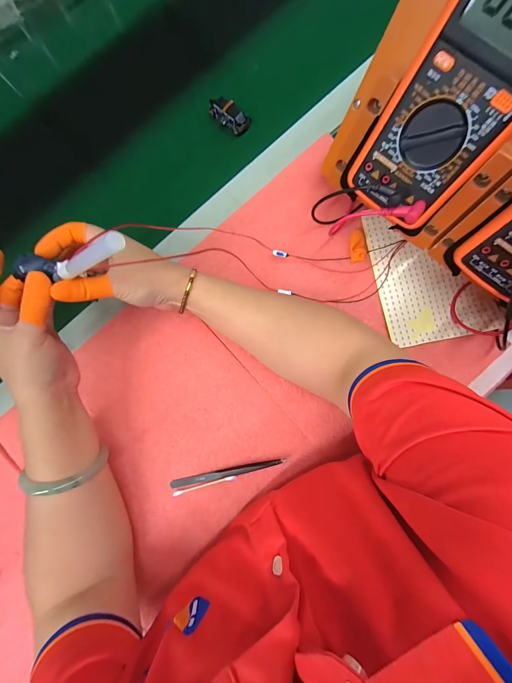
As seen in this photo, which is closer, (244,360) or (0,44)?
(244,360)

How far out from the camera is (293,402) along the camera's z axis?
31.9 cm

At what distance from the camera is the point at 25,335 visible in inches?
8.57

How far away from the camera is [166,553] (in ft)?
1.008

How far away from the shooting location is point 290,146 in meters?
0.348

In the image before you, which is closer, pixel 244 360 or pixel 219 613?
pixel 219 613

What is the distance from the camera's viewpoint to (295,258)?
1.086 feet

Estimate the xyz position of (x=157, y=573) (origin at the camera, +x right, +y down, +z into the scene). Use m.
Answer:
(-0.108, 0.253, 0.303)

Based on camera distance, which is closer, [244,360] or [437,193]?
[437,193]

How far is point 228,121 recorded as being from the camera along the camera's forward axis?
1.142ft

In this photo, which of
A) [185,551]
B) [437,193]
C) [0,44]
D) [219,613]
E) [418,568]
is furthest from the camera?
[0,44]

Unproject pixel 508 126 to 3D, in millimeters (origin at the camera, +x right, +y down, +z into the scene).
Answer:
(173, -147, 190)

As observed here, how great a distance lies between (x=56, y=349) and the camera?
0.789 ft

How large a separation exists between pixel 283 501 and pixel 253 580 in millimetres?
61

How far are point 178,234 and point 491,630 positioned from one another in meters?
0.384

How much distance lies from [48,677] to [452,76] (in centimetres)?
50.7

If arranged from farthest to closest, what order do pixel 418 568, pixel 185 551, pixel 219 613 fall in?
pixel 185 551, pixel 219 613, pixel 418 568

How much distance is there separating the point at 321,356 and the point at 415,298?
152 millimetres

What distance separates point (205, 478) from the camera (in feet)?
1.023

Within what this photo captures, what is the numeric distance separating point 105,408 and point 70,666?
0.671 feet

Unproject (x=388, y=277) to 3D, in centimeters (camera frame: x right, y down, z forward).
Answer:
(15.6, -7.5, 32.7)

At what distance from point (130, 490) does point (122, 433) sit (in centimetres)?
6.3

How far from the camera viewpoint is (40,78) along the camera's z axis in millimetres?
434
